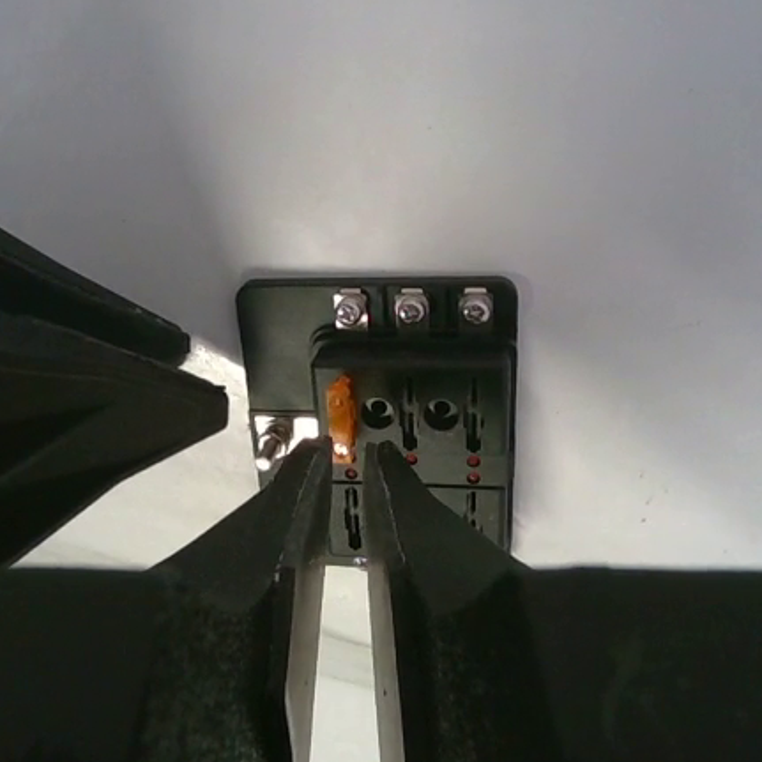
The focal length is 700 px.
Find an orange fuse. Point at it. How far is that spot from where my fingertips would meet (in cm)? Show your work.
Where the fingertips would meet: at (332, 453), depth ≈ 14.9 cm
Orange fuse: at (340, 395), depth ≈ 16.1 cm
Forward = object depth - fingertip depth = 16.1 - 14.9 = 1.2 cm
Right of the fingertips ≈ 0.1 cm
Down from the fingertips ≈ -1.2 cm
Straight-line distance = √(forward² + right² + down²) = √(1.2² + 0.1² + (-1.2)²) = 1.7 cm
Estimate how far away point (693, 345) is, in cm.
16.8
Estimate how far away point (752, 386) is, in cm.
16.9
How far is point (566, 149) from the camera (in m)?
0.156
